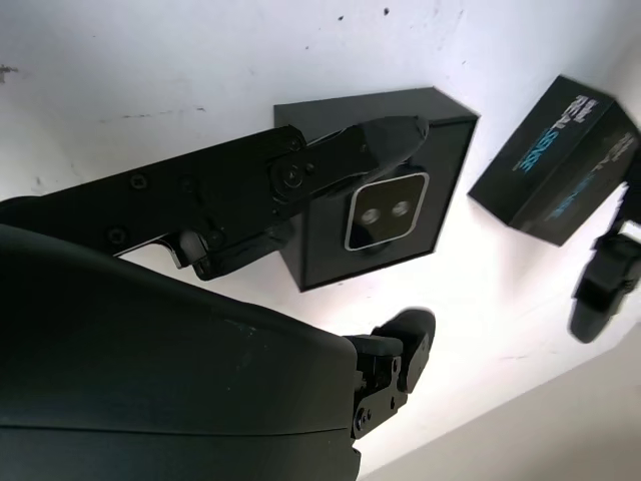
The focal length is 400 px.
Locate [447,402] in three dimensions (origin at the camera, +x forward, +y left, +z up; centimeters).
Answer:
(57.5, -17.4, -23.7)

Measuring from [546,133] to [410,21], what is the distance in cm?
11.9

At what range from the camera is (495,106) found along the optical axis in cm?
23.7

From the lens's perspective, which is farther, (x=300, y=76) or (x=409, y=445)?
(x=409, y=445)

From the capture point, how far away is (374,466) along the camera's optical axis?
63.6 centimetres

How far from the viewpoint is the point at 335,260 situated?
203 millimetres

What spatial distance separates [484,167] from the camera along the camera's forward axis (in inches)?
10.59

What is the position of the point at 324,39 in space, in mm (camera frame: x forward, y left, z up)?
(171, 2, 88)

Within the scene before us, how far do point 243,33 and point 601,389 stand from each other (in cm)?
101.9

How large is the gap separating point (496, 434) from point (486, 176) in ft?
2.360

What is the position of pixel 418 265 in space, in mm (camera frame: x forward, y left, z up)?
(312, -71, -19)

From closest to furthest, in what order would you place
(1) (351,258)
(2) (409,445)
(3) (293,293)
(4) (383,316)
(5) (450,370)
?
(1) (351,258), (3) (293,293), (4) (383,316), (5) (450,370), (2) (409,445)

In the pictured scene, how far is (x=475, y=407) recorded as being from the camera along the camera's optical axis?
0.663 metres

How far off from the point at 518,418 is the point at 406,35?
2.804 feet

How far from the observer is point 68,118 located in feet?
0.488

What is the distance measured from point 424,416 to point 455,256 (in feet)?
1.149

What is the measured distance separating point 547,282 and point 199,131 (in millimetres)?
417

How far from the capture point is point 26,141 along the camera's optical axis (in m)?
0.148

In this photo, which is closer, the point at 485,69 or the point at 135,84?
the point at 135,84

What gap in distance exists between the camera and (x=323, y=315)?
0.300 m

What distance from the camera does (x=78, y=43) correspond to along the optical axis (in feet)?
0.446

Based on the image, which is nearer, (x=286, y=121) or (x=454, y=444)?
(x=286, y=121)

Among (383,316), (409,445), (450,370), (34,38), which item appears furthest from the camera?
(409,445)
